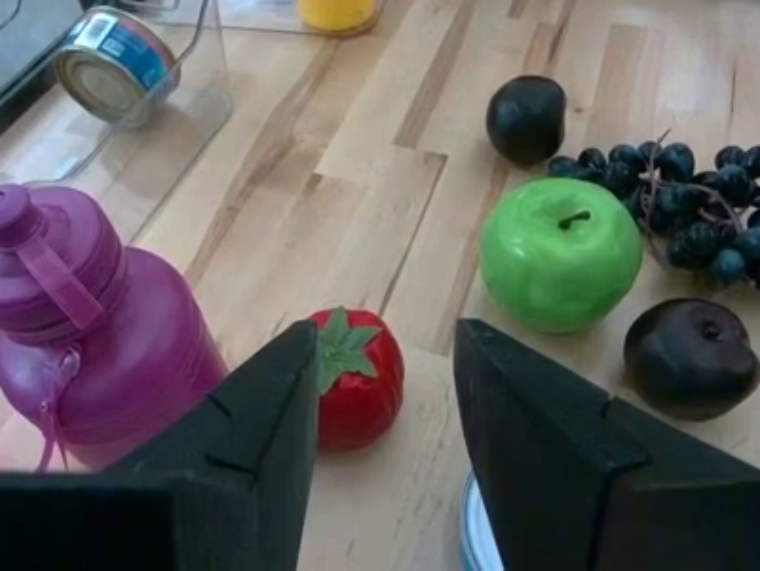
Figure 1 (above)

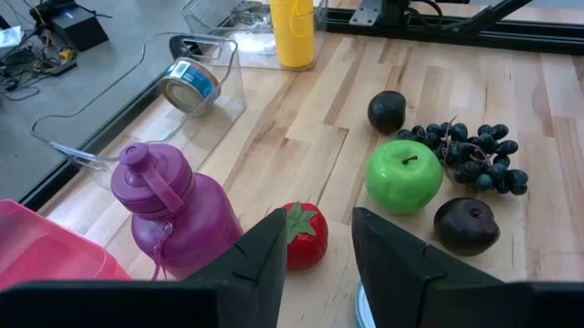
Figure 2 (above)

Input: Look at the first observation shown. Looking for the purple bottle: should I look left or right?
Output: left
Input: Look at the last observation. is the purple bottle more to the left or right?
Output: left
